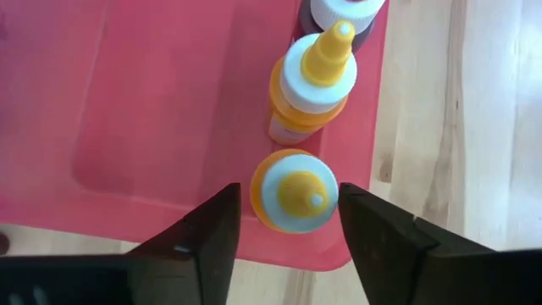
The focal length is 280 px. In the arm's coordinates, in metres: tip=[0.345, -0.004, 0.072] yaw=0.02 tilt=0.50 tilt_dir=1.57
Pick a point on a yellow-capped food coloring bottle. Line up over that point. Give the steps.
Yellow-capped food coloring bottle: pixel (294, 190)
Spot straight below the gripper: (296, 199)
Offset right in the image: about -0.002 m
Offset up in the image: about 0.004 m
Image right, in the arm's axes = (cos(yaw), sin(yaw)) = (cos(0.02), sin(0.02)) = (1.000, 0.020)
Image up, in the arm's axes = (-sin(yaw), cos(yaw)) = (-0.020, 1.000)
Move = offset right * image right + offset up * image up = -0.002 * (1.000, 0.020) + 0.004 * (-0.020, 1.000) = (-0.002, 0.004) m
Target = tip + move = (0.345, -0.004) + (-0.002, 0.004) = (0.343, 0.000) m
Distance to move = sqrt((-0.002)^2 + 0.004^2) = 0.004 m
Lined up before the move (within 0.02 m)? 0.004 < 0.02, so yes
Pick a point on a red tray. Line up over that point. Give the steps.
Red tray: pixel (169, 110)
Spot straight below the gripper: (296, 199)
Offset right in the image: about -0.079 m
Offset up in the image: about 0.058 m
Image right, in the arm's axes = (cos(yaw), sin(yaw)) = (cos(0.02), sin(0.02)) = (1.000, 0.020)
Image up, in the arm's axes = (-sin(yaw), cos(yaw)) = (-0.020, 1.000)
Move = offset right * image right + offset up * image up = -0.079 * (1.000, 0.020) + 0.058 * (-0.020, 1.000) = (-0.080, 0.056) m
Target = tip + move = (0.345, -0.004) + (-0.080, 0.056) = (0.265, 0.052) m
Distance to move = sqrt((-0.080)^2 + 0.056^2) = 0.098 m
Lined up before the move (within 0.02 m)? 0.098 >= 0.02, so no
